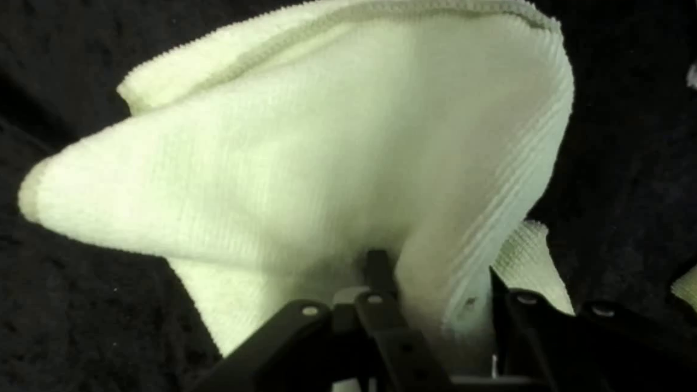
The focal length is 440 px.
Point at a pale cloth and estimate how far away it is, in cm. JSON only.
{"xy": [333, 163], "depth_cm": 15.4}
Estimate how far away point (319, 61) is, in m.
0.148
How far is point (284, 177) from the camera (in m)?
0.152
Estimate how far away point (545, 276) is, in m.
0.169
